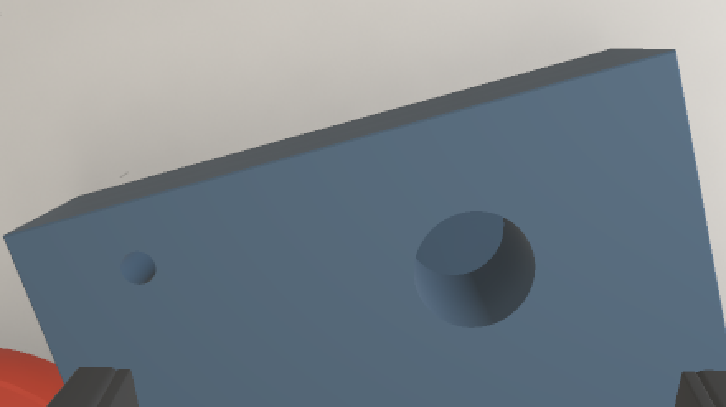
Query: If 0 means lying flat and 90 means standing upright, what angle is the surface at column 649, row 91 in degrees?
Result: 0
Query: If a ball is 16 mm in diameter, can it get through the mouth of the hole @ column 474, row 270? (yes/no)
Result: Yes.
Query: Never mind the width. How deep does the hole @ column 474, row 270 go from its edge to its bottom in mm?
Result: 43
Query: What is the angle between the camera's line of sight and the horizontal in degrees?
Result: 78
